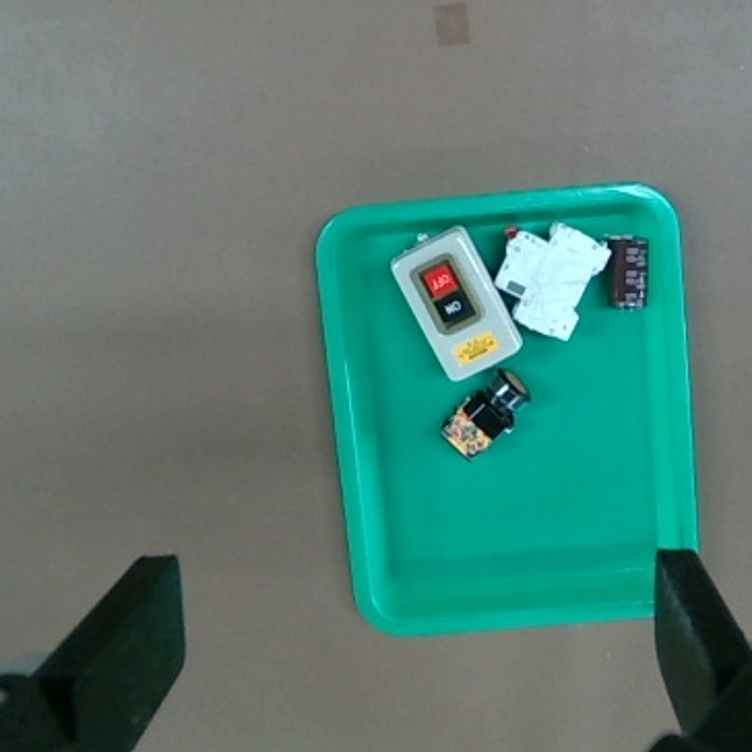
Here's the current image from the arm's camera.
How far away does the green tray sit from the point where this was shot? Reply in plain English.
It's about 633mm away.
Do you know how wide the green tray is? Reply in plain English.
roughly 266mm
